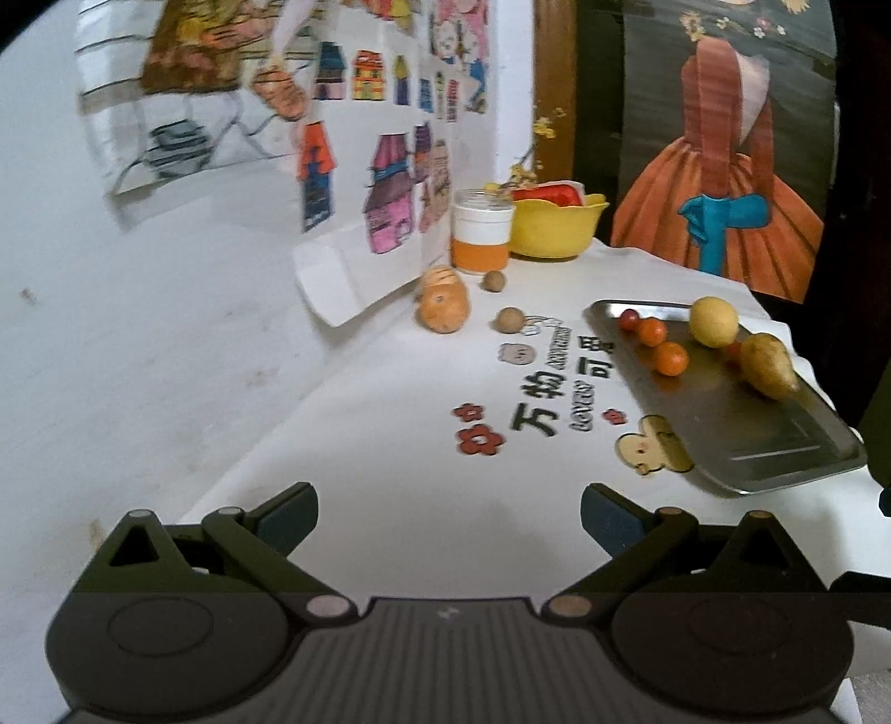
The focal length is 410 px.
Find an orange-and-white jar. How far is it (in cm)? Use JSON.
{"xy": [480, 214], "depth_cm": 49.5}
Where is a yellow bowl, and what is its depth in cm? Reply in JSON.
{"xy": [546, 230], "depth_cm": 55.6}
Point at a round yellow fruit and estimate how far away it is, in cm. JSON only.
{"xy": [713, 318], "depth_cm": 36.3}
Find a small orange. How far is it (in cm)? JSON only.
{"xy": [672, 358], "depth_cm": 32.5}
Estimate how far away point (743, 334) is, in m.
0.397
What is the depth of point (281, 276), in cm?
25.6
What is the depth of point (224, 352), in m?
0.222
